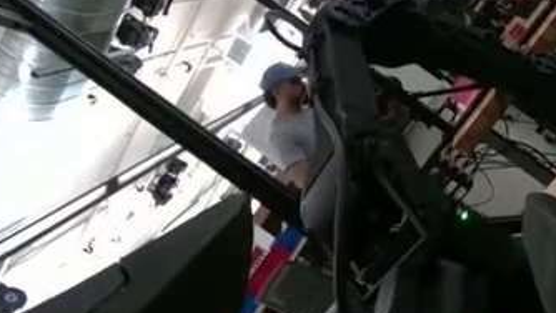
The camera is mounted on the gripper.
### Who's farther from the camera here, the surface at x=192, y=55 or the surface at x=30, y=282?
surface at x=192, y=55

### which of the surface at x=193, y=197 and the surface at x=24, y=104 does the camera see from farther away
surface at x=193, y=197

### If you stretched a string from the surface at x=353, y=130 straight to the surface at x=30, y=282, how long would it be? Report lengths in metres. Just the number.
3.99

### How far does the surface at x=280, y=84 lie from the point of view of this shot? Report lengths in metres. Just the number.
2.57

